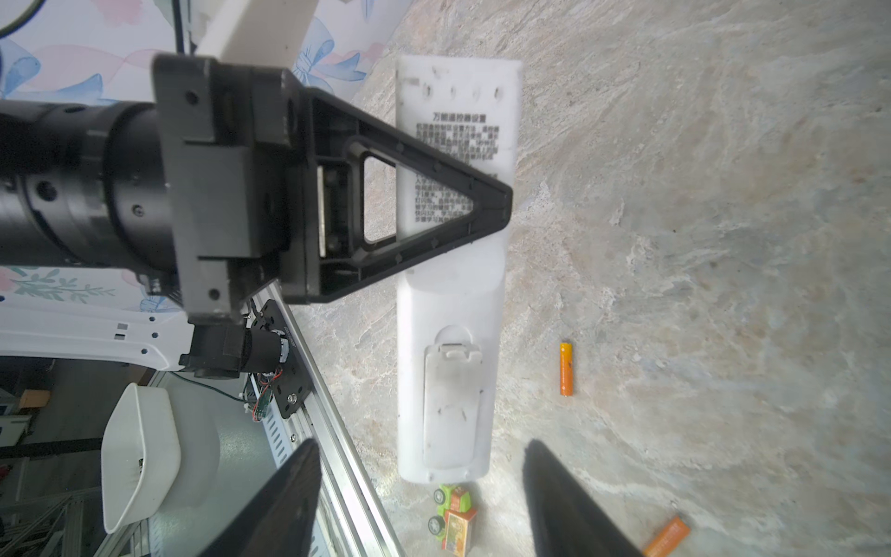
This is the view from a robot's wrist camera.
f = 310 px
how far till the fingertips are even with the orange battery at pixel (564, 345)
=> 0.164 m
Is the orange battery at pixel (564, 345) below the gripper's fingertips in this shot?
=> No
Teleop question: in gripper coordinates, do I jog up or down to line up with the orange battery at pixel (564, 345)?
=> Down
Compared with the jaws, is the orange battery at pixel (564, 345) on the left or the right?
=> Right
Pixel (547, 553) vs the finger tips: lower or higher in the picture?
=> Lower
